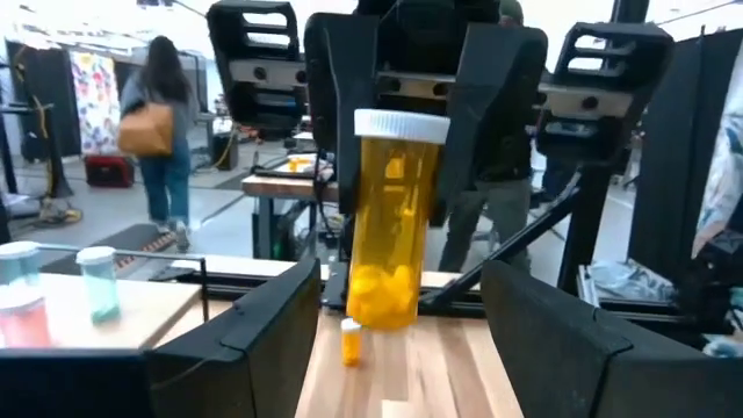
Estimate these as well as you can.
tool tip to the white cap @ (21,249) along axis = 20.1cm.
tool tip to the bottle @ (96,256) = 32.5cm.
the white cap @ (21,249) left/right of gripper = Left.
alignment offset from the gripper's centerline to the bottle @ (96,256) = Left 24.8cm, down 8.9cm.
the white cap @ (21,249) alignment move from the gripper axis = Left 32.3cm, down 8.8cm.
